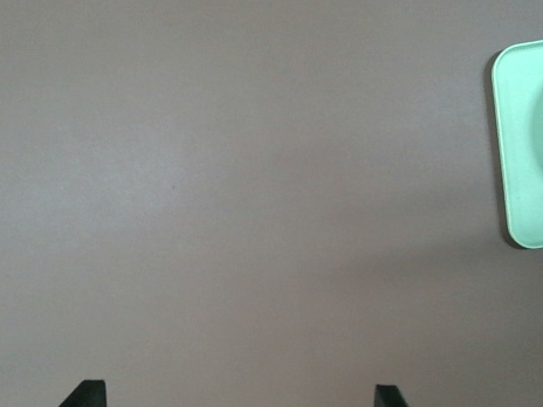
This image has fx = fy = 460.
The distance from the camera to point <385, 271> comes out to 24 inches.
The camera sees point <176, 137> at a depth of 24 inches.
The camera sees point <101, 308> at a depth of 24 inches.
Point <96, 268> lies at a distance from point <101, 308> of about 2 inches.
Judging by eye, point <158, 59> is 24 inches from the camera.
